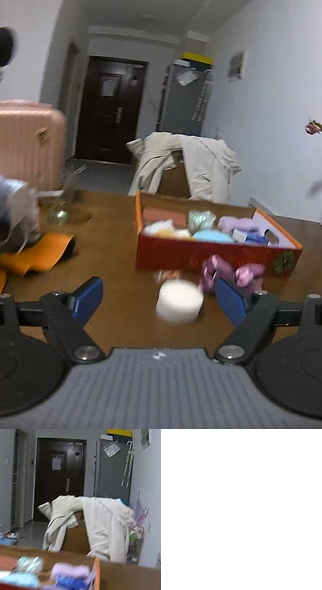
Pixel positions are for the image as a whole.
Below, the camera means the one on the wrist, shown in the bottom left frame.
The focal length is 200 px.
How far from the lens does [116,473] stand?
10.267 feet

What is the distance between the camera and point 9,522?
3608 millimetres

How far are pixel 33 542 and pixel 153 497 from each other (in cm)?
216.3

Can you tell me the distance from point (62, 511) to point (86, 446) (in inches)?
151.02

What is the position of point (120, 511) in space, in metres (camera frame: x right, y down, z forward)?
(0.239, 0.003, 1.217)

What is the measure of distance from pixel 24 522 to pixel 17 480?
1.089 m

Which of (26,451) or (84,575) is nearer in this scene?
(84,575)

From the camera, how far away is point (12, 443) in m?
3.377

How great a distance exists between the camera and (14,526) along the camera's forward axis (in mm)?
4040

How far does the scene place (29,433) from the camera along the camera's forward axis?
4287 millimetres

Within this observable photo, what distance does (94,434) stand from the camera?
470.8 cm

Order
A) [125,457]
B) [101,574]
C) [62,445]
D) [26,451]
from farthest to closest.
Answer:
[62,445]
[26,451]
[125,457]
[101,574]

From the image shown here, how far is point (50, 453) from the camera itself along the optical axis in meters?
4.826

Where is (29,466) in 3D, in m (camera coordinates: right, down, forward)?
(-1.116, -1.011, 4.510)

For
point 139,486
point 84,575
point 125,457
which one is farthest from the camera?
point 125,457

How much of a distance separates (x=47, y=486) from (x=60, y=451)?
0.911 metres

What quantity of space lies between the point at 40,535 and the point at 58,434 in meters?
2.539

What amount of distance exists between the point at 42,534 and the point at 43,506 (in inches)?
107.87

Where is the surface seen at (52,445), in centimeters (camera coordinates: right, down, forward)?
(-61.0, -156.8, 479.9)

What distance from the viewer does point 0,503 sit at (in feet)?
10.176

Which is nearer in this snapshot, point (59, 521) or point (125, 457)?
point (59, 521)

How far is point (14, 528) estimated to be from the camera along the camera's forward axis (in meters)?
4.032

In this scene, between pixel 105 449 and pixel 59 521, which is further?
pixel 105 449
